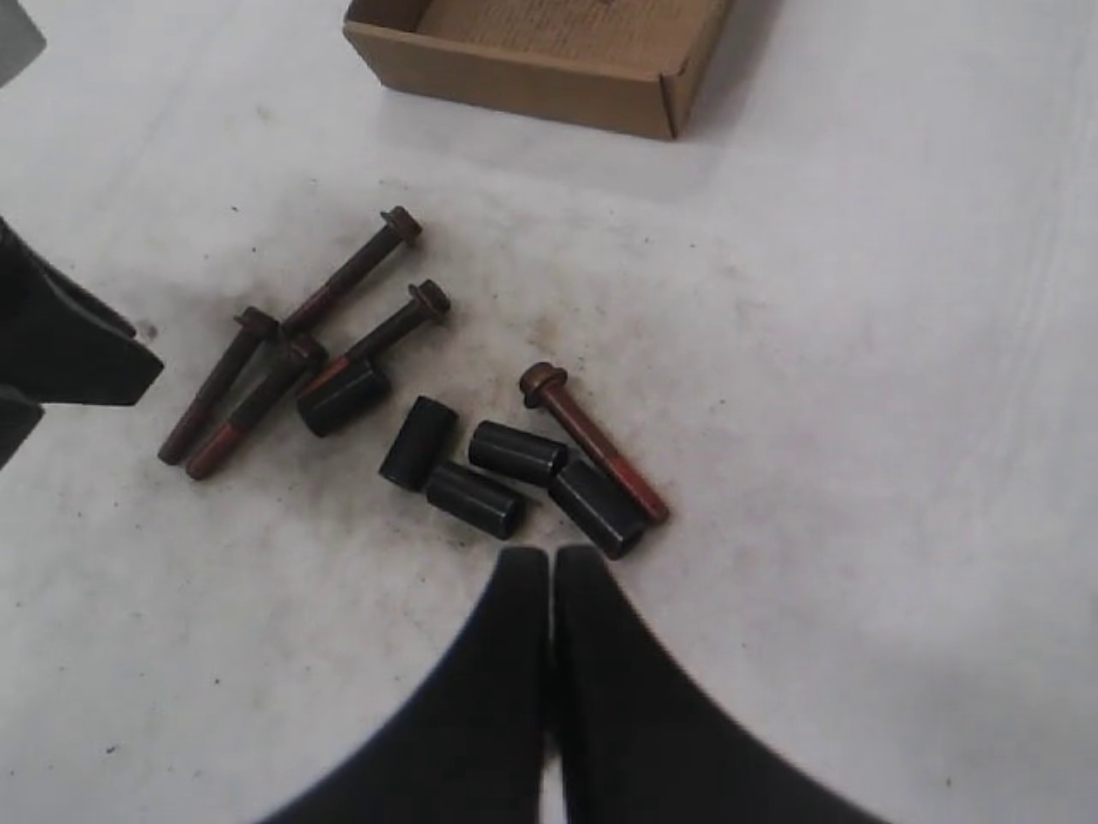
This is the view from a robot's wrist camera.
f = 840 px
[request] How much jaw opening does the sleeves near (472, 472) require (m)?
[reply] 0.017 m
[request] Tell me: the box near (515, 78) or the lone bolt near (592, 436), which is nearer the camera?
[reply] the lone bolt
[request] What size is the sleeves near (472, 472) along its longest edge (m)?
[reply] 0.038 m
